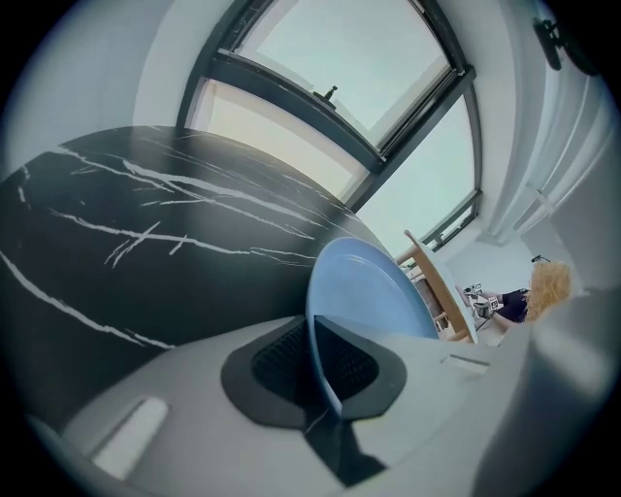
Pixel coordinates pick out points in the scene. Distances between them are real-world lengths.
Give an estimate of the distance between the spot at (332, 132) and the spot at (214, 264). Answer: 67.2 centimeters.
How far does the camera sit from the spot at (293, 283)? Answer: 13.9 centimeters.
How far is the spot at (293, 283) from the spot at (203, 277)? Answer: 7.9 centimeters.
